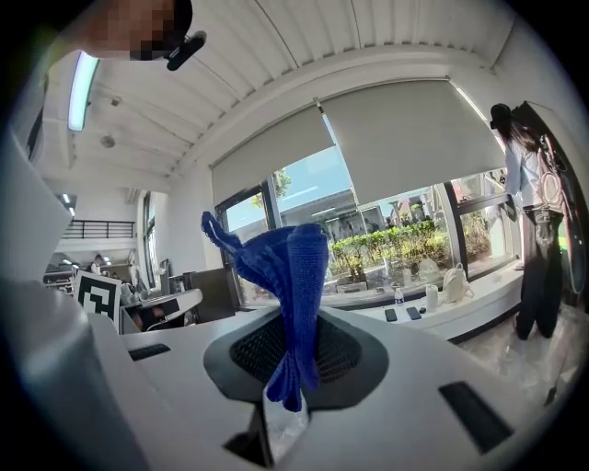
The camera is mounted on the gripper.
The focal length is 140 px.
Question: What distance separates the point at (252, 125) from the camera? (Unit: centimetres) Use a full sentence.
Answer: Relative to the camera, the point at (252, 125) sits at a depth of 139.1 cm.

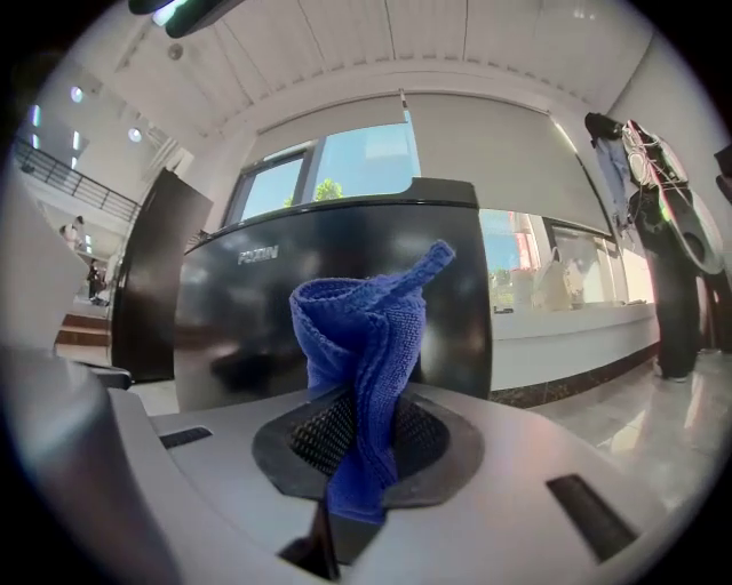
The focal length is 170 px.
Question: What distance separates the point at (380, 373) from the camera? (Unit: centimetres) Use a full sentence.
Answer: Relative to the camera, the point at (380, 373) sits at a depth of 8.5 cm.

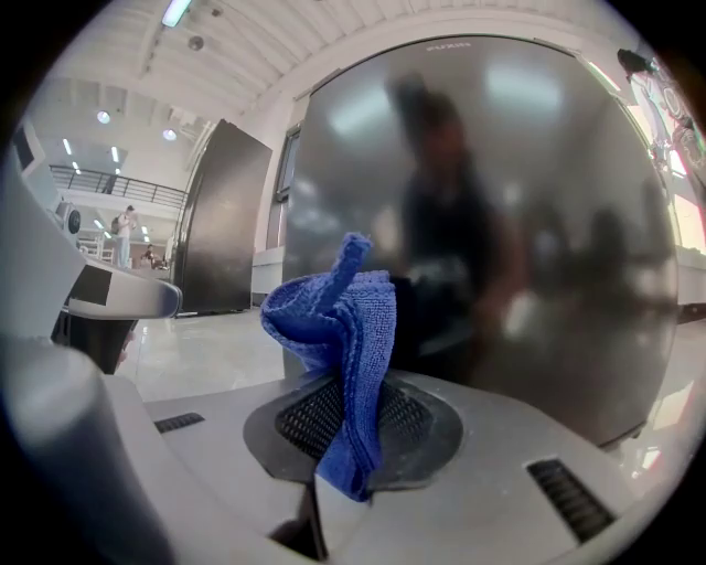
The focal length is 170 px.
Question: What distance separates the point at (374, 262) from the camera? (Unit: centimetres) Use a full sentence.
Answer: Relative to the camera, the point at (374, 262) sits at a depth of 11.2 cm.

